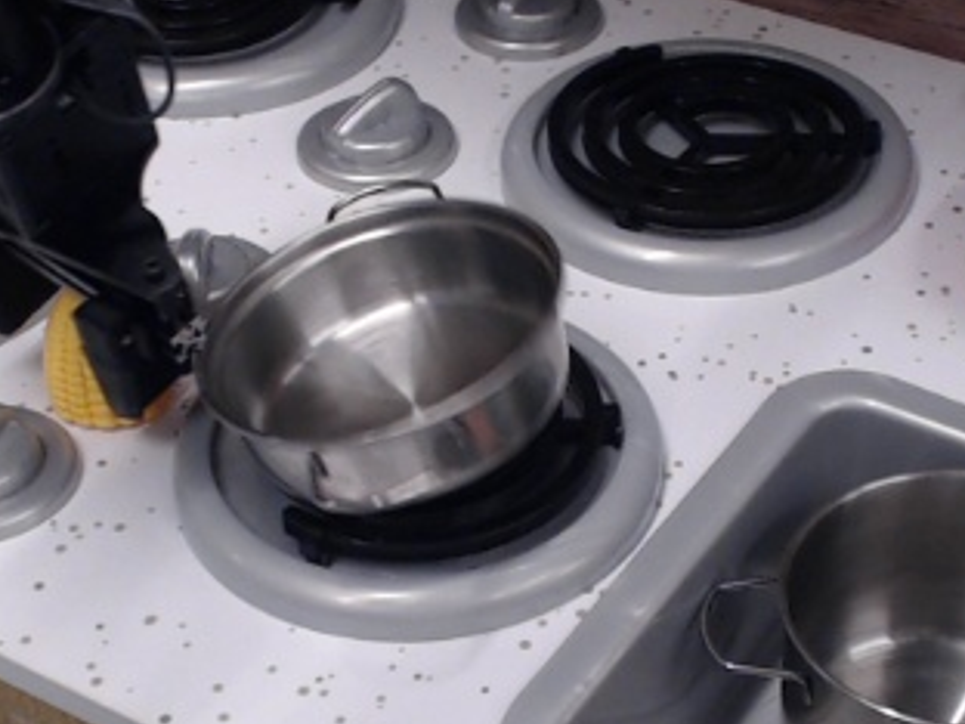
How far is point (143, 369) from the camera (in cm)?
49.5
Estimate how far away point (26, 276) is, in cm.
53.6
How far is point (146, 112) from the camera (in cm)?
48.0
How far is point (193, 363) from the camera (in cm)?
52.1
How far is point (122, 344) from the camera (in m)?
0.482
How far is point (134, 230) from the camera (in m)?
0.474
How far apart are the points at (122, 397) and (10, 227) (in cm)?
5.6
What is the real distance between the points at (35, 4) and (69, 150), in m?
0.046
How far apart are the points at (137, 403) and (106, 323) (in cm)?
3.5
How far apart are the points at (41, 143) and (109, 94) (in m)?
0.023
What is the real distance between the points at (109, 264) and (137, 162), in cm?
3.4
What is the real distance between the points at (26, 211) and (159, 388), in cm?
7.2
